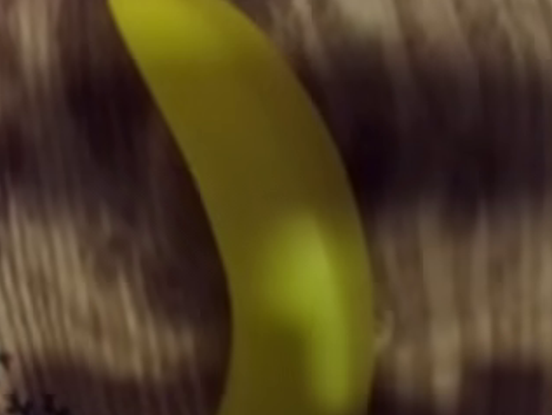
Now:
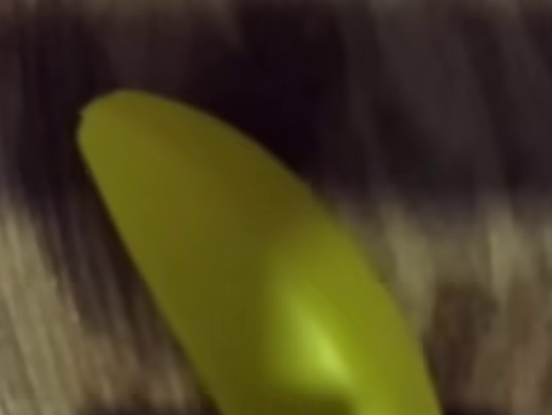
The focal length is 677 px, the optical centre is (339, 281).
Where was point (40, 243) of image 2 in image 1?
[69, 90]
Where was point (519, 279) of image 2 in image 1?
[418, 120]
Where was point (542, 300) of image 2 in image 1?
[437, 138]
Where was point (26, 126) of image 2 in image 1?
[68, 5]
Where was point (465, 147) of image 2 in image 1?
[375, 20]
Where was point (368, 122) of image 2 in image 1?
[306, 2]
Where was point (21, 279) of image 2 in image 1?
[51, 119]
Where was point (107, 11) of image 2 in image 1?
out of view
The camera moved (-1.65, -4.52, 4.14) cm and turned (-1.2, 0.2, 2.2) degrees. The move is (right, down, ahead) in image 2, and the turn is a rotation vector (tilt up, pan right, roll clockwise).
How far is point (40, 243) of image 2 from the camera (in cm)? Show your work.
Same point in image 1: (69, 90)
Lens distortion: too large to triangulate
Estimated depth ≈ 12.6 cm
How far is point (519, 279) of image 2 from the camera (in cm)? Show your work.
Same point in image 1: (418, 120)
Lens distortion: small
Corrected for the turn = (418, 120) rotated by (1.2, -0.2, -2.2) degrees = (409, 102)
Disparity in y = 102 − 279 = -177 px
Pixels from centre = 102 − 281 = -179 px
Depth = (focal length × move down − pixels from centre × move ahead) / disparity = (677 × (-4.52) − (-179) × 4.14) / (-177) = (-3060.04 − (-741.06)) / (-177) = -2318.98 / (-177) = 13.1 cm
